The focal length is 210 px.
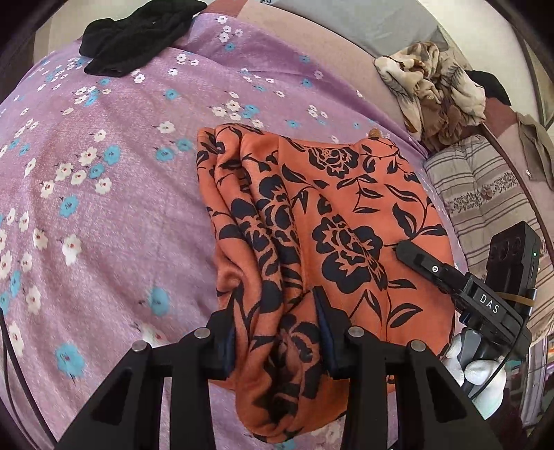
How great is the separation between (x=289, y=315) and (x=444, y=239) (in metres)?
0.165

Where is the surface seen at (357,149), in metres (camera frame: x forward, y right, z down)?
(0.230, 0.099, -0.108)

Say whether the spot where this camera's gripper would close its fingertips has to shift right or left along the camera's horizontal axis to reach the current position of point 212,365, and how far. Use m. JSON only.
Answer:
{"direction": "left", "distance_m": 0.023}

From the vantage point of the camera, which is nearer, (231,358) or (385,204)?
(231,358)

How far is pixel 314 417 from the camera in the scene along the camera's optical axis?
7.1 centimetres

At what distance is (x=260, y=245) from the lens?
118 millimetres

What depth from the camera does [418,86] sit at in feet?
1.378

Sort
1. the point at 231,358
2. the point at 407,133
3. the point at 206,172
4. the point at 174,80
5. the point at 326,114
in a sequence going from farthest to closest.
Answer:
the point at 407,133
the point at 326,114
the point at 174,80
the point at 206,172
the point at 231,358

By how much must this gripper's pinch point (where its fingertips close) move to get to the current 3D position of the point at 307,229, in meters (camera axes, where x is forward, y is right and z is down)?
(0.012, 0.022, -0.041)

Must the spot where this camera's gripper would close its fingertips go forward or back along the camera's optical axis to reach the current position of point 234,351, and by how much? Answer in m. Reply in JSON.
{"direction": "back", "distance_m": 0.048}

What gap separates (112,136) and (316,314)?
26.6cm

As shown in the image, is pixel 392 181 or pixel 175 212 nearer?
pixel 175 212

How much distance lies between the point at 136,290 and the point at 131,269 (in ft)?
0.055

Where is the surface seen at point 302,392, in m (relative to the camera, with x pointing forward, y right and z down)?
(0.076, 0.012, 0.069)

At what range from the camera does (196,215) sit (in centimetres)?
17.5

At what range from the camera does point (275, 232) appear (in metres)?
0.127

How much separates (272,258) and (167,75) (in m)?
0.387

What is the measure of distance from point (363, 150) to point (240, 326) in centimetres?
23.1

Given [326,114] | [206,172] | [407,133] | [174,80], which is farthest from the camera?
[407,133]

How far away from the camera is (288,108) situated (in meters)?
0.350

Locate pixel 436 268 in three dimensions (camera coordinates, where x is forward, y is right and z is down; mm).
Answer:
(132, 127, 24)

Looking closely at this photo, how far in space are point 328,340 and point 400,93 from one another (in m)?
0.689

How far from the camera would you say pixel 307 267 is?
12.8 cm

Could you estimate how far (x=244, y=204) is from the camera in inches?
5.22

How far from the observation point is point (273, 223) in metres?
0.129

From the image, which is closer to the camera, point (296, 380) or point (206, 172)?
point (296, 380)

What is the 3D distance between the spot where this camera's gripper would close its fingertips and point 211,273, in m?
0.058
